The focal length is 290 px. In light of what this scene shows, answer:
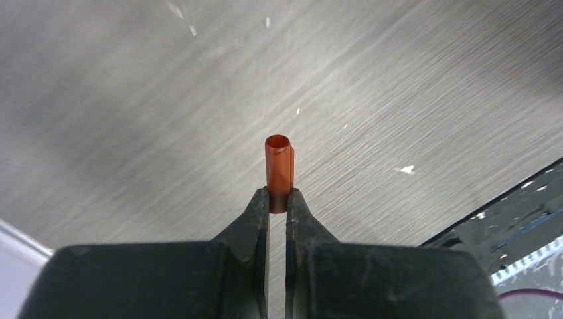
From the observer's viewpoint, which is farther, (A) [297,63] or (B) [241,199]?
(B) [241,199]

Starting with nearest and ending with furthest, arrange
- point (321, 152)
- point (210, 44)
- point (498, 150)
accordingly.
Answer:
point (210, 44)
point (321, 152)
point (498, 150)

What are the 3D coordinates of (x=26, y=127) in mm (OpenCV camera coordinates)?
(-205, -27, 228)

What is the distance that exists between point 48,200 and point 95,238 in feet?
0.177

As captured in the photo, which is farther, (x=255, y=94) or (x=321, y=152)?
(x=321, y=152)

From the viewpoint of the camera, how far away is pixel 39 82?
215mm

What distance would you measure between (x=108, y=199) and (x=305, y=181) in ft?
0.601

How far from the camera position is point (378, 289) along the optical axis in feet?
0.099

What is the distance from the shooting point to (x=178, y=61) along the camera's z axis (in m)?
0.220

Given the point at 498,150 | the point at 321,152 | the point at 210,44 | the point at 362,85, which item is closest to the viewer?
the point at 210,44

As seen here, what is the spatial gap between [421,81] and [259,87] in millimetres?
140

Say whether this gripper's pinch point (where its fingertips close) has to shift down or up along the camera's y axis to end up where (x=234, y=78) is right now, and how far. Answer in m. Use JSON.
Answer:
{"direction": "up", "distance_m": 0.084}

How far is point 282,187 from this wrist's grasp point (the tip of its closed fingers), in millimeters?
20

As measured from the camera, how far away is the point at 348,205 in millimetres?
295

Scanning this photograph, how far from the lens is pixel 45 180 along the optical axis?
24.8 centimetres

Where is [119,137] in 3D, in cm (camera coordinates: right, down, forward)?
(-13.6, -2.0, 24.0)

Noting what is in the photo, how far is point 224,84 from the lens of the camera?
0.231 meters

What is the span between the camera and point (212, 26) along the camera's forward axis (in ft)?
0.699

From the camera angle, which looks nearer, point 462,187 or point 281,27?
point 281,27

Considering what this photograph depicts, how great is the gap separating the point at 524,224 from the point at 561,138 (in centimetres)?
10.6

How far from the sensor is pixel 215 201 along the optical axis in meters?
0.276

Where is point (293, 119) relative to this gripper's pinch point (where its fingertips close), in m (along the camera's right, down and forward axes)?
(0.013, -0.054, 0.100)

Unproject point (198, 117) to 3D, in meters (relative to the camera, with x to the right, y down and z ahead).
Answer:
(-0.069, -0.036, 0.240)

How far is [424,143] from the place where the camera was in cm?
27.4

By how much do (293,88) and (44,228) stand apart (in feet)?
0.872

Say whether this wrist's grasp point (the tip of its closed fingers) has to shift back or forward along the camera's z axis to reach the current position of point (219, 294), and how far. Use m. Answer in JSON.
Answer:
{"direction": "back", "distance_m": 0.116}

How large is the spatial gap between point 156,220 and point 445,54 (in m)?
0.301
